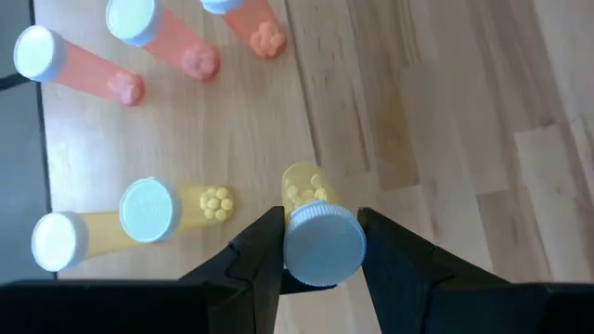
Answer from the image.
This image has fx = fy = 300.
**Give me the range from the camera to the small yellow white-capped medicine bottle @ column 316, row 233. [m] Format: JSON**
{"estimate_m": 0.088}

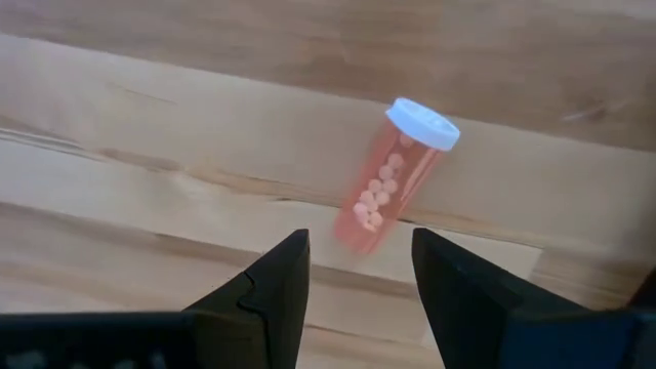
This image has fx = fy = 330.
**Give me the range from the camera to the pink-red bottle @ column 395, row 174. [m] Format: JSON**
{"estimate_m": 0.148}

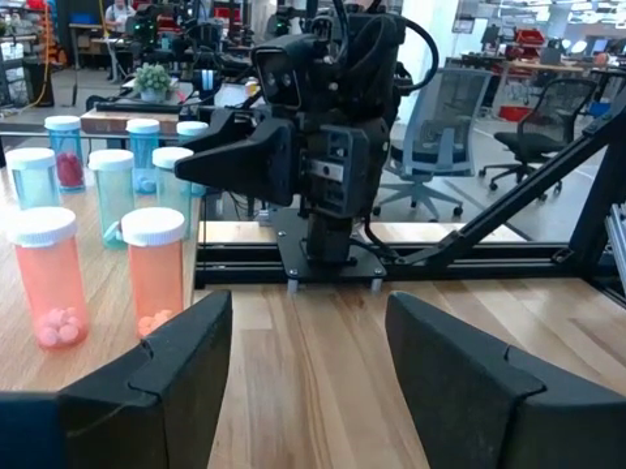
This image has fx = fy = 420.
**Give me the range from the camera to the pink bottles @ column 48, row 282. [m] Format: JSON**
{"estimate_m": 0.170}

